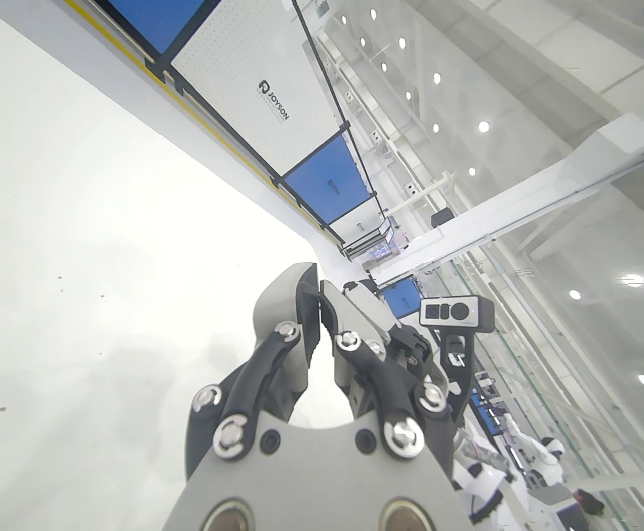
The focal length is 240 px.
Along the camera's viewing axis, how much farther is the spot at (469, 198) than the spot at (433, 247)? Give it in feet. About 2.3 ft
Give me the range from the camera to the spot at (243, 164). Give it in feet. About 6.7 ft
What's the distance from my viewpoint to the spot at (360, 133)? Give it in feet. About 15.5 ft
